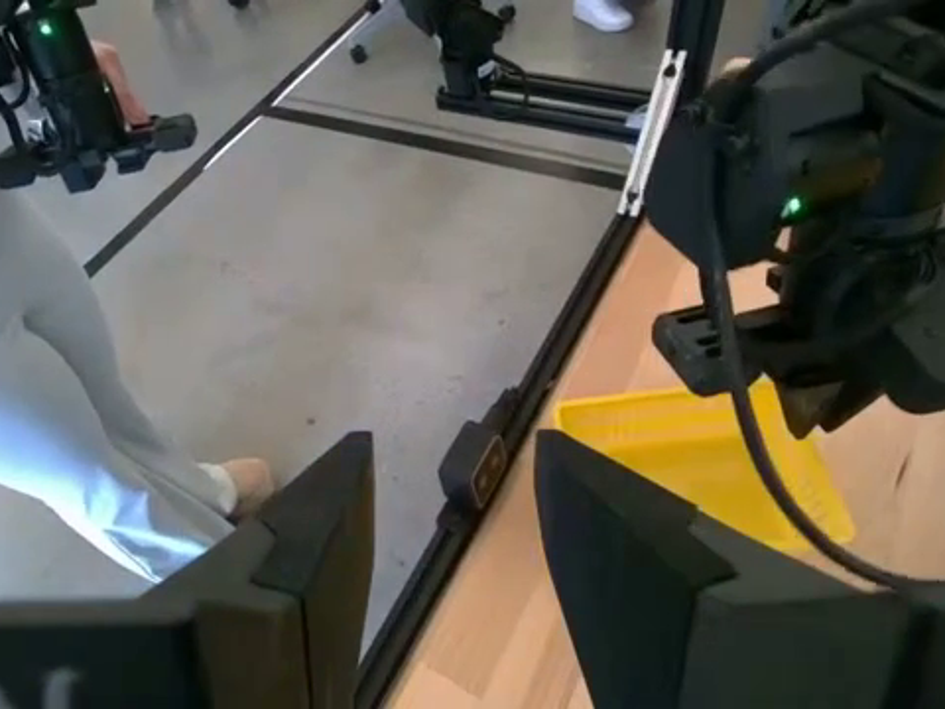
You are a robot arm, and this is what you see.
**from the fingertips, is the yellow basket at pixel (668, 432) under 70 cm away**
Yes.

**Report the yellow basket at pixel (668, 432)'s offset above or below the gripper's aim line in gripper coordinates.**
15.9 cm down.

